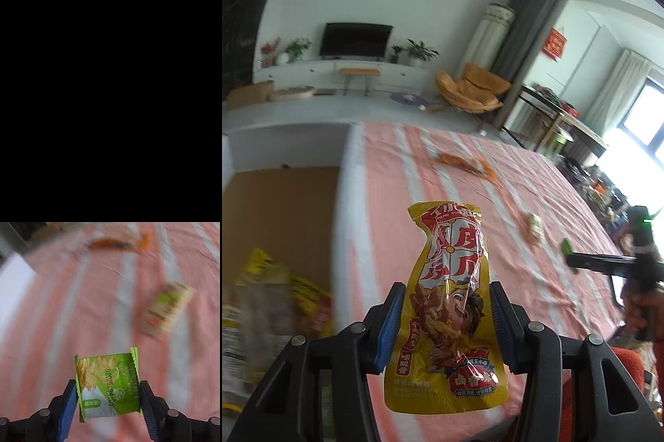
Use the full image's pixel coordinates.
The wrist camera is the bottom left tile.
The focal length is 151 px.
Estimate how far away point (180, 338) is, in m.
0.174
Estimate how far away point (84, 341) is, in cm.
22.3
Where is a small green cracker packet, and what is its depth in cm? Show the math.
Pixel: (108, 383)
Edge pixels: (105, 355), (112, 416)
Size in the image = sqrt((112 - 105)^2 + (416 - 355)^2) = 61 px
True size: about 4.4 cm
Distance = focal length * true size / size in the image = 151 * 4.4 / 61 = 10.9 cm
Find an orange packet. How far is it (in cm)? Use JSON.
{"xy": [116, 243], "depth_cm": 29.3}
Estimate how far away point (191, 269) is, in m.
0.209
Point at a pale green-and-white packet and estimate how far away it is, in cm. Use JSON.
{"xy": [167, 310], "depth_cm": 17.9}
